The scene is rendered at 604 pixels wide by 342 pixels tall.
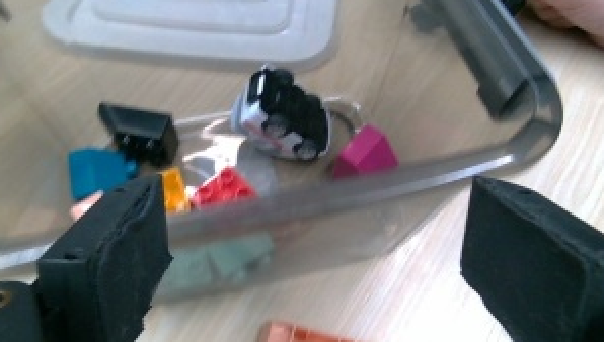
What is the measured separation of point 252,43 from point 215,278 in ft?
0.647

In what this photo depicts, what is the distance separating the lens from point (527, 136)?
0.166m

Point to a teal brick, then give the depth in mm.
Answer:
(100,171), 255 mm

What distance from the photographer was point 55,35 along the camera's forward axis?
0.782 ft

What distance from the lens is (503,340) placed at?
250mm

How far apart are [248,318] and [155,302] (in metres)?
0.054

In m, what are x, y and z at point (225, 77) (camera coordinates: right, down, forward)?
(-0.059, -0.072, 0.340)

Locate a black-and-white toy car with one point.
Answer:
(284, 116)

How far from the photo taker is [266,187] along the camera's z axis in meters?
0.288

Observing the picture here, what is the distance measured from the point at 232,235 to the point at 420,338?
159 millimetres

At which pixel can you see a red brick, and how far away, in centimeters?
[221,187], 26.2 centimeters

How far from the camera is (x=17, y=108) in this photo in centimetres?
21.2

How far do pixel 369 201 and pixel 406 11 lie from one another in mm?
160

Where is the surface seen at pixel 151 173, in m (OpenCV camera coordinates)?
(-0.102, 0.001, 0.291)

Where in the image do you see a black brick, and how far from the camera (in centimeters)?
[142,132], 26.6 centimeters

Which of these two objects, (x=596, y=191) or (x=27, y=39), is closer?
(x=27, y=39)

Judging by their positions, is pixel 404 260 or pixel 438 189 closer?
pixel 438 189

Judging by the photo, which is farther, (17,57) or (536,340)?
(17,57)

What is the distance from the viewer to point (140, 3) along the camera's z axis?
1.045 ft

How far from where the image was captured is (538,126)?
167 mm

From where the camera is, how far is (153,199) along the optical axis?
9.1 cm
